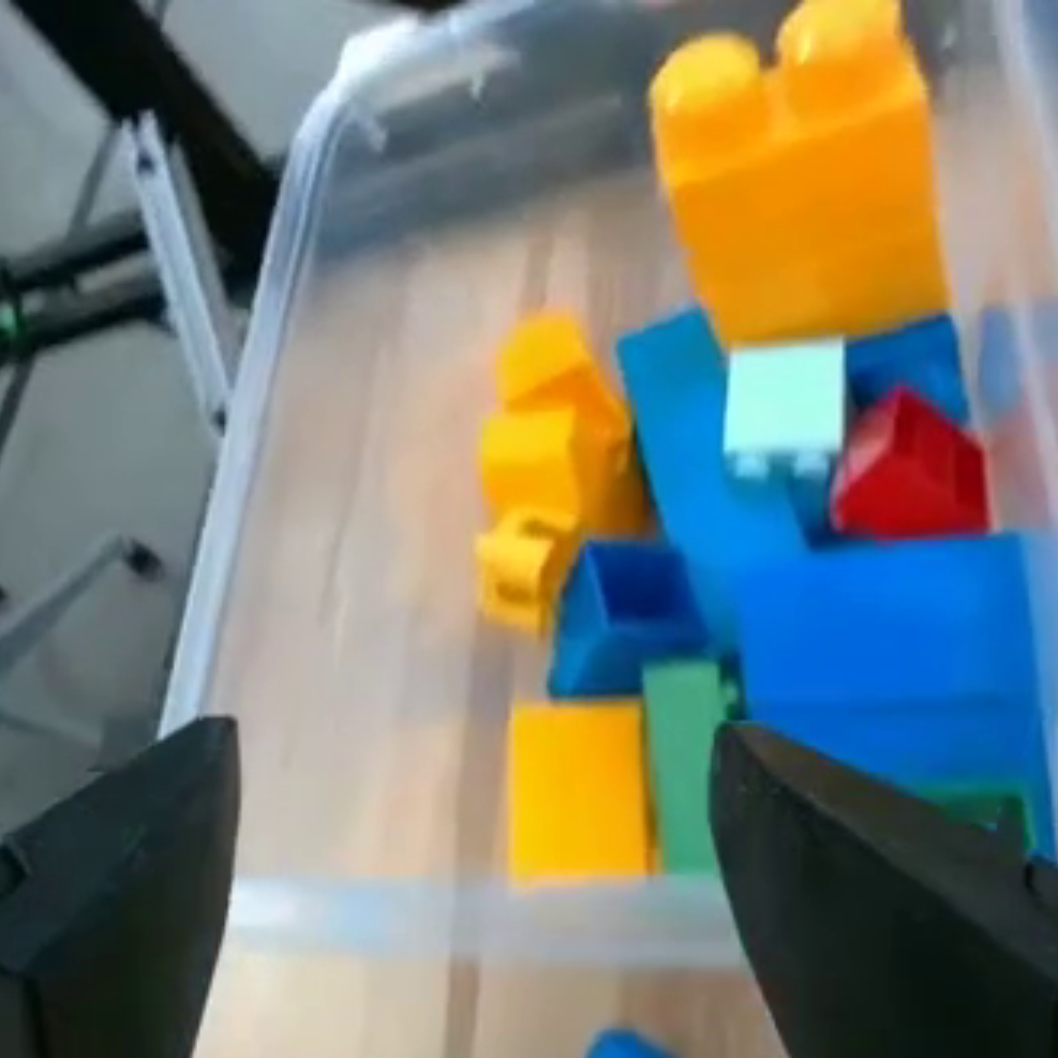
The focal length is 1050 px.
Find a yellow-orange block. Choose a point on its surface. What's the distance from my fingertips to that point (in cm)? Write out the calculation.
Where the fingertips would meet: pixel (481, 761), depth ≈ 10.9 cm
Yellow-orange block: pixel (799, 172), depth ≈ 26.5 cm
Ahead = object depth - fingertip depth = 26.5 - 10.9 = 15.6 cm
Right of the fingertips ≈ 9.6 cm
Down from the fingertips ≈ -12.3 cm
Distance = √(ahead² + right² + down²) = √(15.6² + 9.6² + (-12.3)²) = 22.1 cm
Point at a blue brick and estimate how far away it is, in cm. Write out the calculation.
Location: (625, 599)
Edge pixels: (627, 541), (627, 693)
Span in pixels = 693 - 541 = 152 px
Actual span ≈ 4.3 cm
Depth = focal length · actual span / span in pixels = 1050 · 4.3 / 152 = 29.7 cm
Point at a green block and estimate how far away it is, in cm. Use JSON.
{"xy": [689, 696], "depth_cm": 26.2}
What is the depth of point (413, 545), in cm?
41.4
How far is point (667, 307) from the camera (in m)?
0.40
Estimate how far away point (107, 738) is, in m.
1.62
